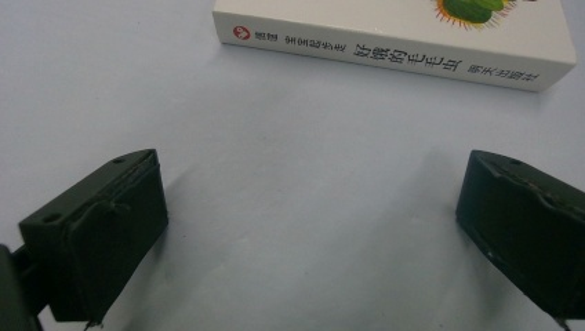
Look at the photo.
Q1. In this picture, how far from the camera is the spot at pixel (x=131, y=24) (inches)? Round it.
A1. 5 inches.

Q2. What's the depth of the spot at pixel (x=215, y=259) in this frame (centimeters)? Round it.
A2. 9 centimeters or so.

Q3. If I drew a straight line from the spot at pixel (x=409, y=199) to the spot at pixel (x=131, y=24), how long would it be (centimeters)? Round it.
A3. It comes to 13 centimeters.

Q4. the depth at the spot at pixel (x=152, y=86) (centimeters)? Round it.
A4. About 12 centimeters from the camera.

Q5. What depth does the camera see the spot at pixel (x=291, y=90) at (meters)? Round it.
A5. The depth is 0.12 meters.

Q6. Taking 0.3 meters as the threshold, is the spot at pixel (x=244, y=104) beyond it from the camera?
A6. no

